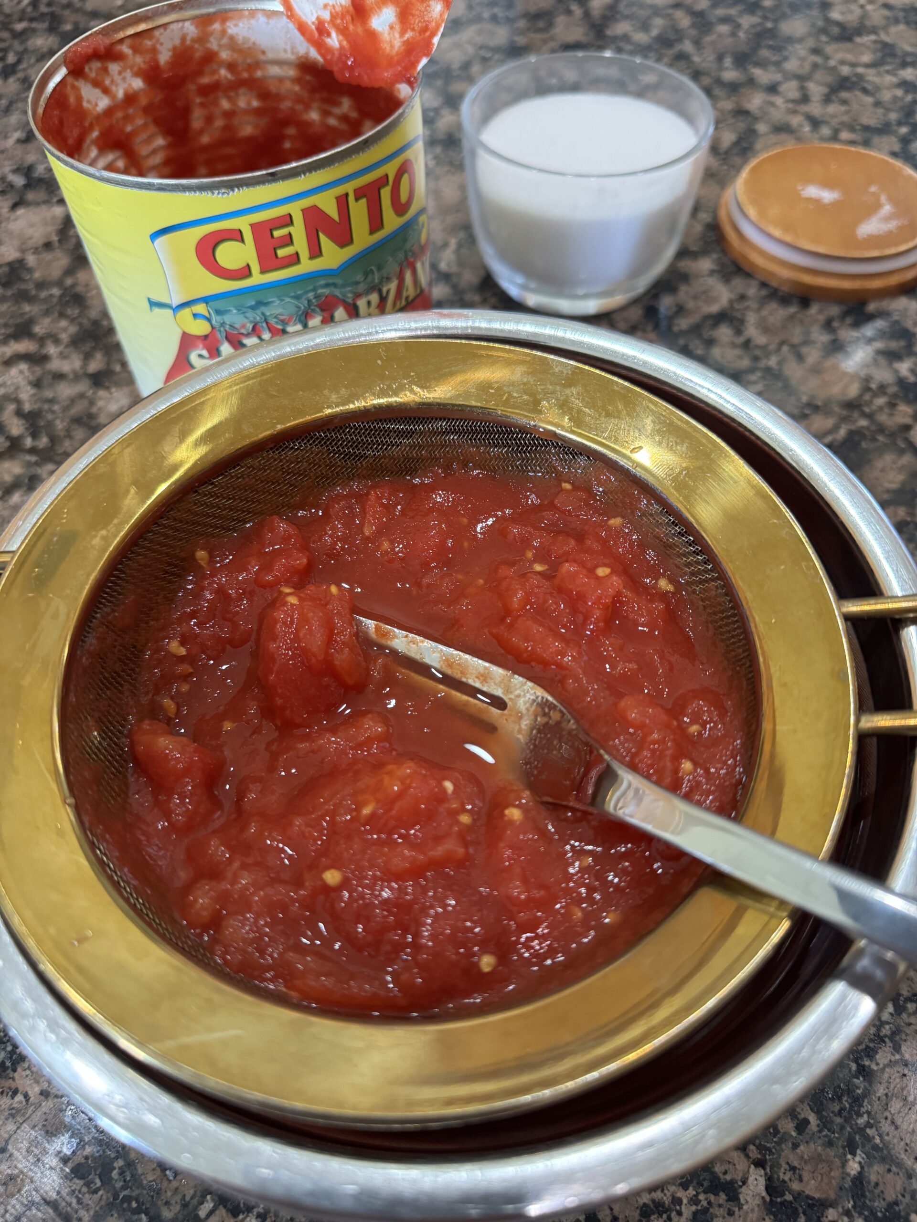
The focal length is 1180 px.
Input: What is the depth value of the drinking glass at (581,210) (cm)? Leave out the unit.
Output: 36.6
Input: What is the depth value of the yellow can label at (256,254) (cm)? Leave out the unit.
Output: 30.3
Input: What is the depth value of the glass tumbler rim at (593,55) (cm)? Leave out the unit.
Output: 40.8
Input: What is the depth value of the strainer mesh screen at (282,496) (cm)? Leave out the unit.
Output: 32.1
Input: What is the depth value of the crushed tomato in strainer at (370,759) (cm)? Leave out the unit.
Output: 27.3
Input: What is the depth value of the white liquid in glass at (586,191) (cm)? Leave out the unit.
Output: 36.1
